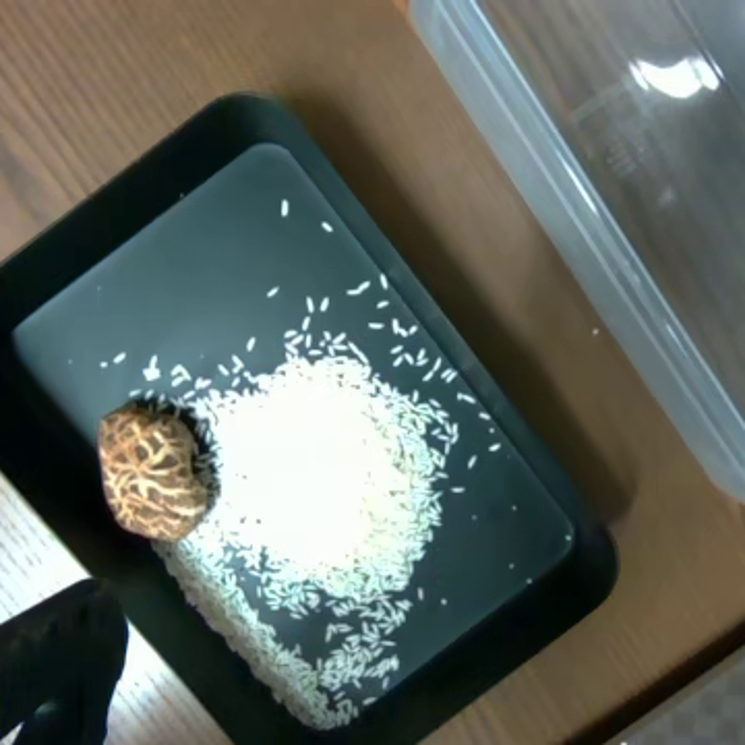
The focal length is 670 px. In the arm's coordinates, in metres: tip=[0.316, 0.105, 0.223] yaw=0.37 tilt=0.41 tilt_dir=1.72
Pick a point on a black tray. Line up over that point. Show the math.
Black tray: pixel (156, 261)
Going straight down, the gripper lands at: (396, 417)
Gap right in the image ≈ -0.112 m
Gap up in the image ≈ 0.073 m
Image right, in the arm's axes = (cos(yaw), sin(yaw)) = (cos(0.37), sin(0.37)) = (0.932, 0.362)
Image up, in the arm's axes = (-sin(yaw), cos(yaw)) = (-0.362, 0.932)
Move = gap right · image right + gap up · image up = -0.112 · (0.932, 0.362) + 0.073 · (-0.362, 0.932) = (-0.131, 0.027) m
Target = tip + move = (0.316, 0.105) + (-0.131, 0.027) = (0.185, 0.132) m
Length of the move = √((-0.131)² + 0.027²) = 0.134 m
Lined up before moving (within 0.02 m)? 0.134 ≥ 0.02, so no
